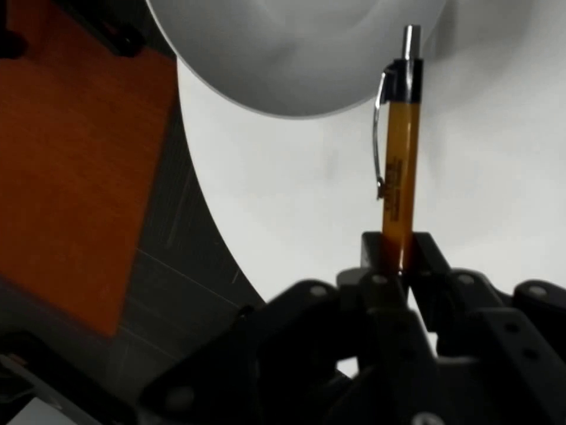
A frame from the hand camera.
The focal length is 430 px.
The pen at (402, 153) from the bowl at (302, 77), distance? Round it. Spell it out.
Answer:
fifteen centimetres
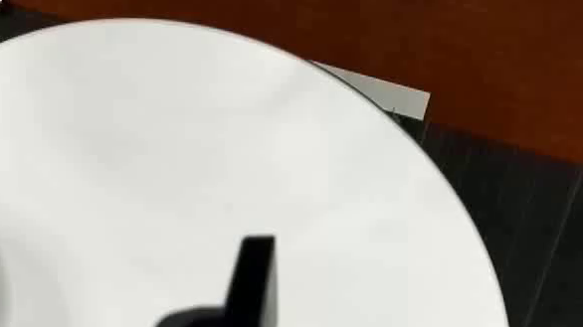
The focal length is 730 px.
The table at (128, 139) from the spot at (302, 281), distance? Round it. Spell it out.
Answer:
eighteen centimetres
